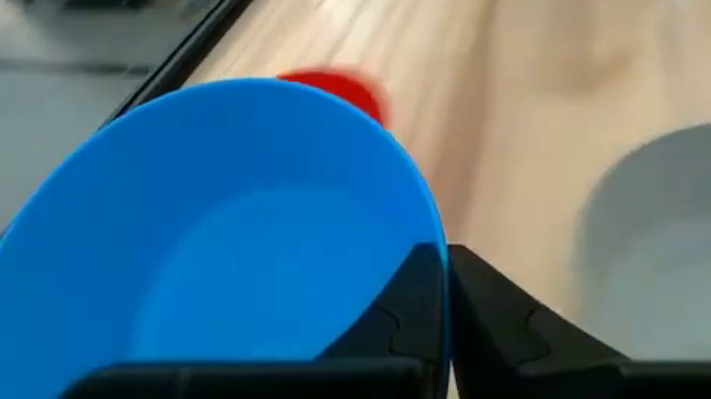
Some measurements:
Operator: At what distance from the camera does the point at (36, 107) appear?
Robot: 223.2 centimeters
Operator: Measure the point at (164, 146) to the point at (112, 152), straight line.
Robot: 1.4 centimeters
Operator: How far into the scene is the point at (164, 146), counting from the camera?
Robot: 14.9 centimeters
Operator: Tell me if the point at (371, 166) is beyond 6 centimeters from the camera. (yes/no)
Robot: Yes
